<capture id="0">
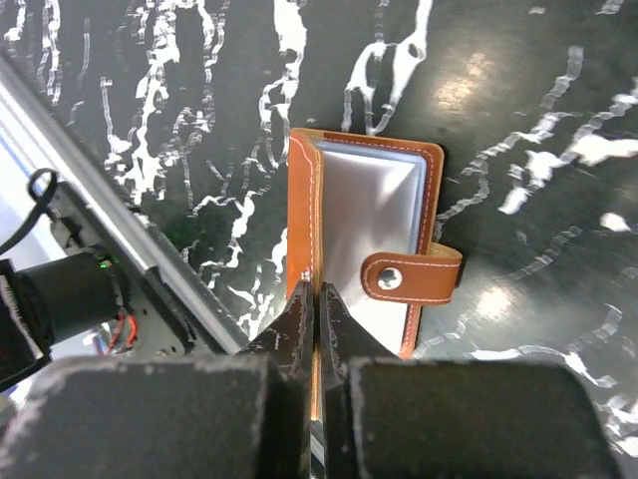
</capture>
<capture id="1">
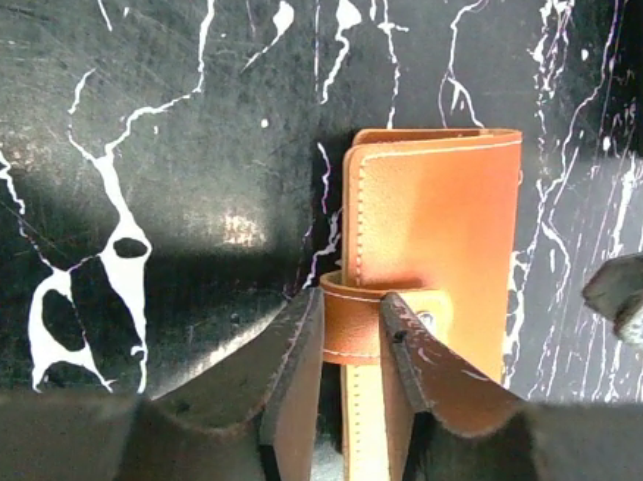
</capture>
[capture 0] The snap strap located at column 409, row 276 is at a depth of 15.8 cm.
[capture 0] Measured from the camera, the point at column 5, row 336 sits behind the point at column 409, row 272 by 8.7 cm.
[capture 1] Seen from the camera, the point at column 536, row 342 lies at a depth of 25.2 cm.
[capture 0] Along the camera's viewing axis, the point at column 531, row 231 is 14.9 cm out.
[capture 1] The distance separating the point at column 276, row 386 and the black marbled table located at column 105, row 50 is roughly 7.6 cm.
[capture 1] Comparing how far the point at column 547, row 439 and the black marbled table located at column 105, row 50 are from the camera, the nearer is the point at column 547, row 439.
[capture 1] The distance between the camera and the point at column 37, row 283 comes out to 11.5 cm.
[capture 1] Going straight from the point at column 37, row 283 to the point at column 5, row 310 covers 0.7 cm.
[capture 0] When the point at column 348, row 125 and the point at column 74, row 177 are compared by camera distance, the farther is the point at column 74, row 177.
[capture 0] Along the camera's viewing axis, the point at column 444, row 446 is 3.0 cm out.
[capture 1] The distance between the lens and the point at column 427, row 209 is 16.2 cm.
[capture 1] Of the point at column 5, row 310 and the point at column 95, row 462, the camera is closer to the point at column 95, row 462.
